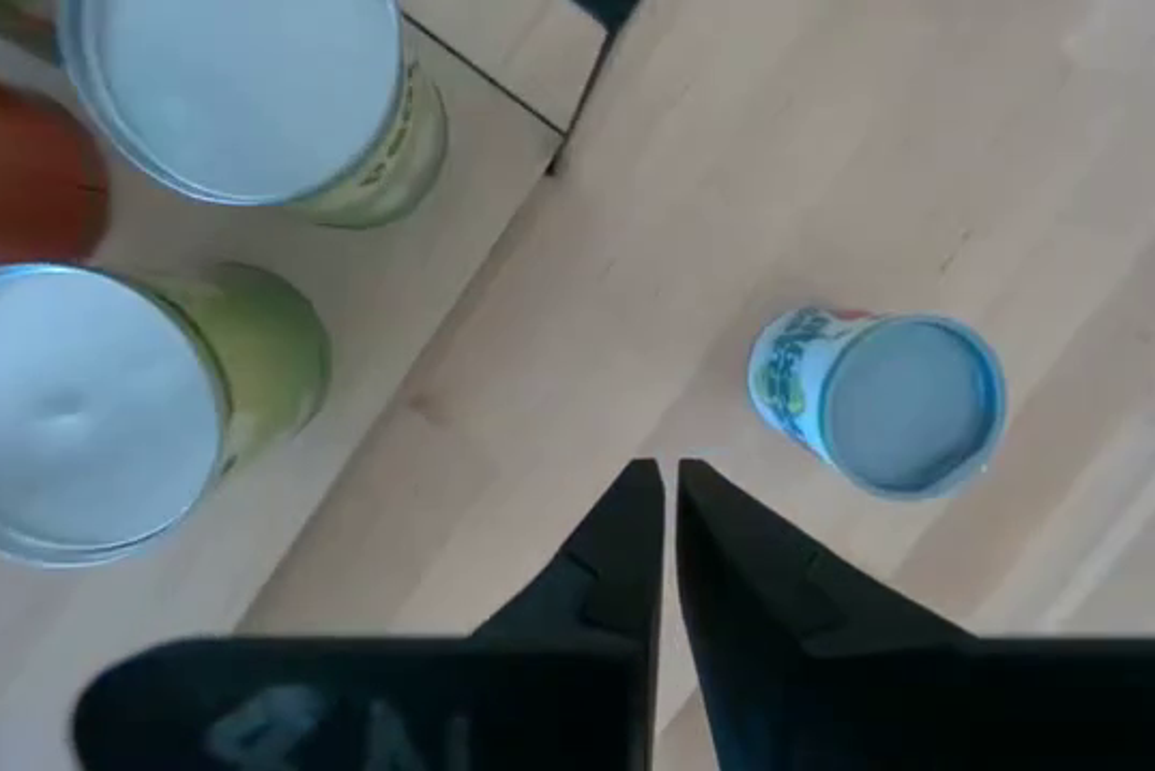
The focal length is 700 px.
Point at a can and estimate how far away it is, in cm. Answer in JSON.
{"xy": [876, 385], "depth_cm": 23.7}
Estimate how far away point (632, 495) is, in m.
0.094
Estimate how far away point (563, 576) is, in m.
0.070
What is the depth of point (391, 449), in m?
0.302
